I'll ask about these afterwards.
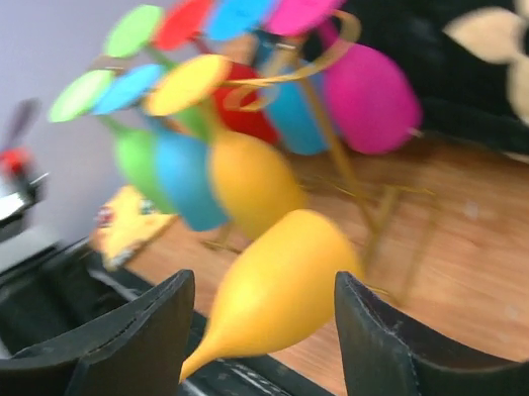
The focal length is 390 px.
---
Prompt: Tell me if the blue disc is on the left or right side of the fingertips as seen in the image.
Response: Left.

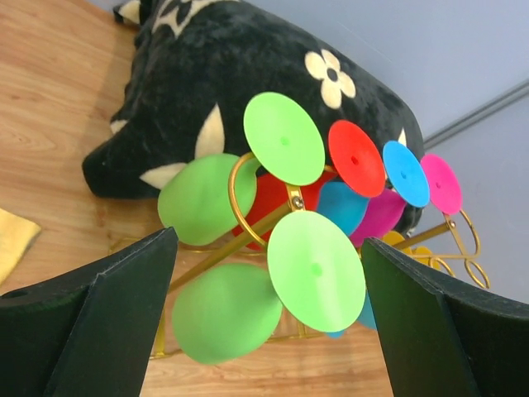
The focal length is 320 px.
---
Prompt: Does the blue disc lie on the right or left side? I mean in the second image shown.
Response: Right.

